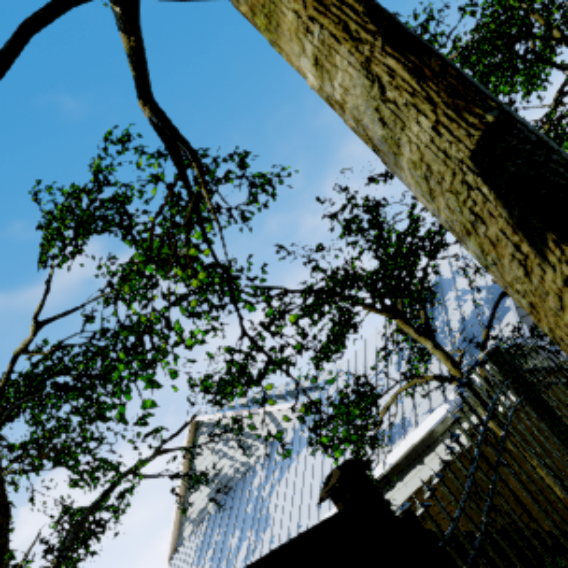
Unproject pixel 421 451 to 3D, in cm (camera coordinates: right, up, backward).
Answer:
(322, -375, -1363)

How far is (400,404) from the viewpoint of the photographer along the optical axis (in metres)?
14.1

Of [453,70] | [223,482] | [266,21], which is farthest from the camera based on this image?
[223,482]

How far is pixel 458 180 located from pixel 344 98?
2.00 feet

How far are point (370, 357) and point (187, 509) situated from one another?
9741 millimetres

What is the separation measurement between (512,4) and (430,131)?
15.5 meters

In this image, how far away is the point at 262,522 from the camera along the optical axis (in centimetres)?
1855

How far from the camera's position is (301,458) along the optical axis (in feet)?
59.6

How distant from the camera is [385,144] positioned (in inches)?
87.4

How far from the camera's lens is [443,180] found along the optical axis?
80.1 inches

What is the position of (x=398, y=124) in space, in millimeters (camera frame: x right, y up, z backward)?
(436, 596, -2132)

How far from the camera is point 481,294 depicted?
13.2m

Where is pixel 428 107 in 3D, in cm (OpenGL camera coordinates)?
(53, 64, -203)

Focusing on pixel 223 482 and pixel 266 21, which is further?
pixel 223 482

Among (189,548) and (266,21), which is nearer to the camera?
(266,21)

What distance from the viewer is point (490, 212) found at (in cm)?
191

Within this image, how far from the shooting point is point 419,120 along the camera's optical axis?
6.73ft

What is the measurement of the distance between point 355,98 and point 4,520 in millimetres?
20462

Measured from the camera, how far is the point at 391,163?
2.26m

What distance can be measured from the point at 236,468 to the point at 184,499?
337 cm

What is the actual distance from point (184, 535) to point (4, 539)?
705cm

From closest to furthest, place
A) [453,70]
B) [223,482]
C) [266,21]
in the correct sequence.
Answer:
[453,70]
[266,21]
[223,482]
